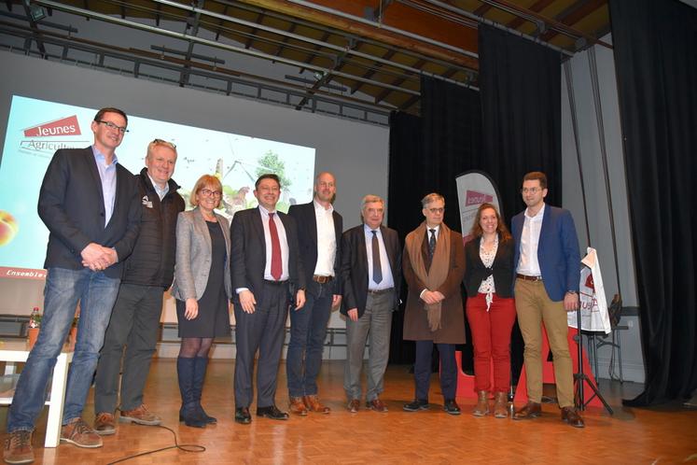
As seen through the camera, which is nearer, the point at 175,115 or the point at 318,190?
the point at 318,190

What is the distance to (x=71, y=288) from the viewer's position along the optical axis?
2.14 m

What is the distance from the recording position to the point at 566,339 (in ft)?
10.9

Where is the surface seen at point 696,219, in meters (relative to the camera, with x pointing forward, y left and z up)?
(4.72, -3.32, 0.12)

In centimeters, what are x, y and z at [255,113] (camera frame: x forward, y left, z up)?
(688, 130, 166)

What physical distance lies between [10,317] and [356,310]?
4501 millimetres

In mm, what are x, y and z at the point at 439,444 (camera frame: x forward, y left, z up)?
(2566, -475, -1103)

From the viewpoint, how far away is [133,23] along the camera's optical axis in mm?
5777

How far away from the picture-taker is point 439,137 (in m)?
7.38

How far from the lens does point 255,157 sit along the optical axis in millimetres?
6637

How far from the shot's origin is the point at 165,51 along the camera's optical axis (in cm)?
677

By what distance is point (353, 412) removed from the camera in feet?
10.9

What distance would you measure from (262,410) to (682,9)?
5646 mm

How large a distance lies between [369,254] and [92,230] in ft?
6.03

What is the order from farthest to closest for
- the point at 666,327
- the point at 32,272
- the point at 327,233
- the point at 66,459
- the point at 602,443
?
the point at 32,272
the point at 666,327
the point at 327,233
the point at 602,443
the point at 66,459

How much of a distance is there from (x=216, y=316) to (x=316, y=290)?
0.70 m

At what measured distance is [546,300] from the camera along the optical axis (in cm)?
330

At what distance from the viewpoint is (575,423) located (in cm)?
314

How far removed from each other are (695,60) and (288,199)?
483 centimetres

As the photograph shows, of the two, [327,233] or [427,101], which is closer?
[327,233]

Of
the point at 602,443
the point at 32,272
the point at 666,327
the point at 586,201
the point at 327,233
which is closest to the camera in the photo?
the point at 602,443

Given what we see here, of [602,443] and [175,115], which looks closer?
[602,443]

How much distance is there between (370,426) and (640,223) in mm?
3036
